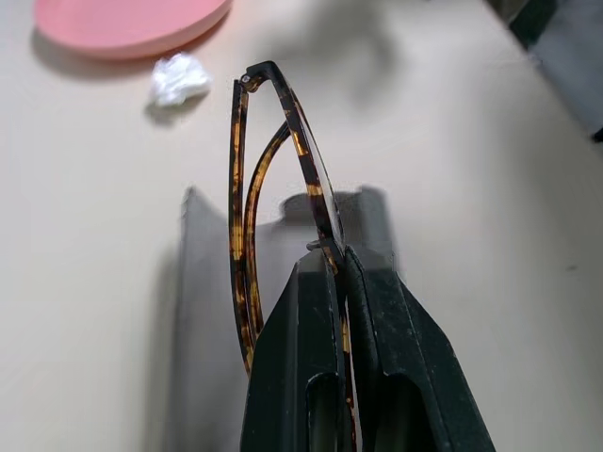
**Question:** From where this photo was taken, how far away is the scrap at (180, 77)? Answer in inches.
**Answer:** Around 10.9 in

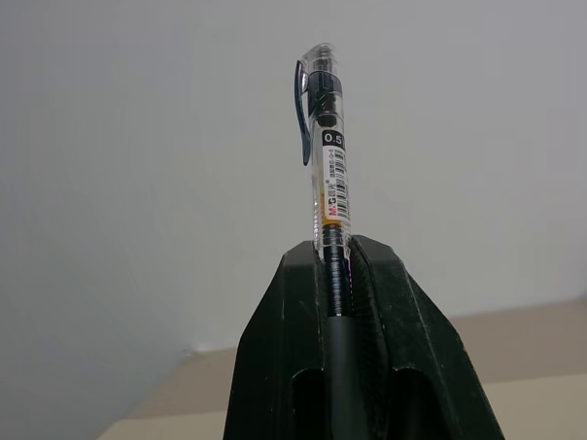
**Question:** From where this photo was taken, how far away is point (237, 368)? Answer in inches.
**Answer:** Around 2.4 in

